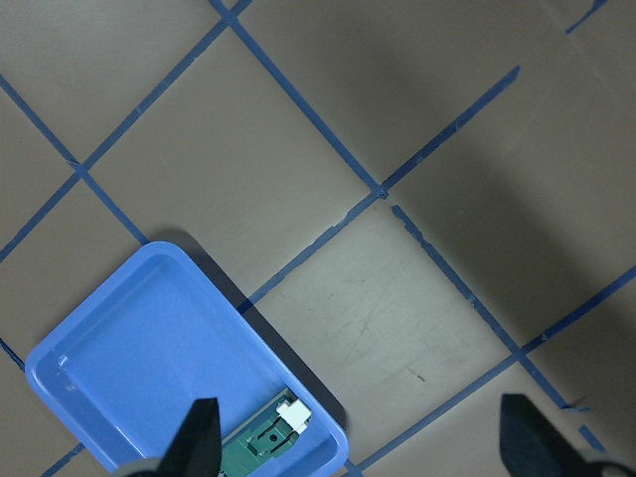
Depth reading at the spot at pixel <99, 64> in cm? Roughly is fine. 50 cm
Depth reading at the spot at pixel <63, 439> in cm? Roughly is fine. 59 cm
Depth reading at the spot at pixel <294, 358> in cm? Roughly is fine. 53 cm
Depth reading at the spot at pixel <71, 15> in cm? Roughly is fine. 49 cm
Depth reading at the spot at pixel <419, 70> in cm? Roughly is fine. 47 cm
